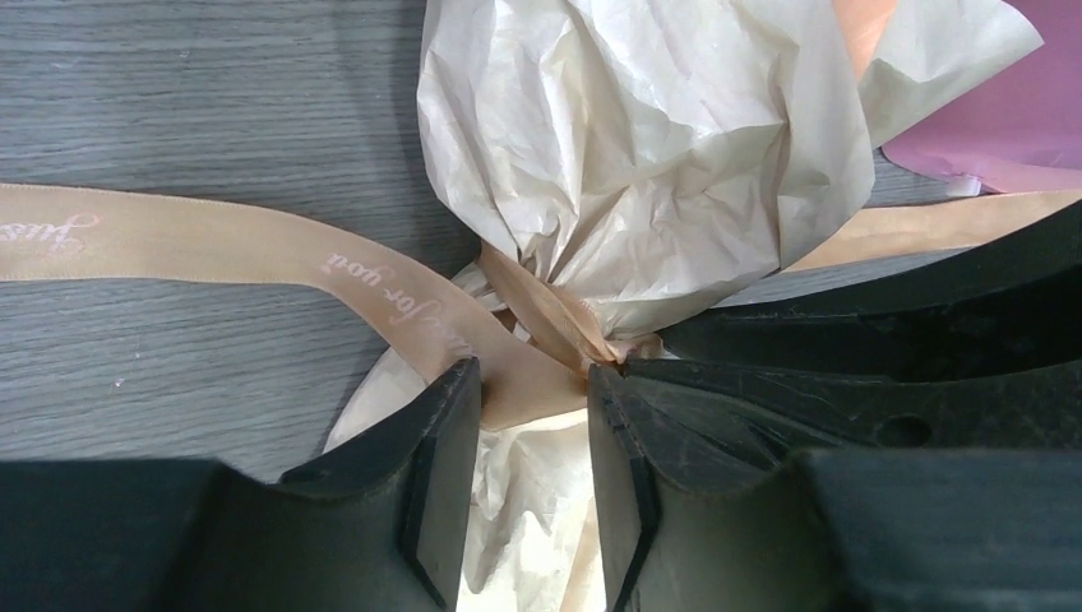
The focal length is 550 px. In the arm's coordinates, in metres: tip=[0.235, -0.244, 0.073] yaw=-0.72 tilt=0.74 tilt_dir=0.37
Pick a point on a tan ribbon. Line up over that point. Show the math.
Tan ribbon: pixel (77, 232)
Spot straight below the gripper: (518, 366)
Error right in the image: about -0.111 m
Error up in the image: about 0.037 m
Image right, in the arm's axes = (cos(yaw), sin(yaw)) = (cos(-0.72), sin(-0.72)) = (0.752, -0.659)
Image up, in the arm's axes = (-sin(yaw), cos(yaw)) = (0.659, 0.752)
Move = error right * image right + error up * image up = -0.111 * (0.752, -0.659) + 0.037 * (0.659, 0.752) = (-0.059, 0.101) m
Goal = tip + move = (0.235, -0.244) + (-0.059, 0.101) = (0.176, -0.143) m
Distance to move = sqrt((-0.059)^2 + 0.101^2) = 0.117 m
Lined up before the move (within 0.02 m)? 0.117 >= 0.02, so no
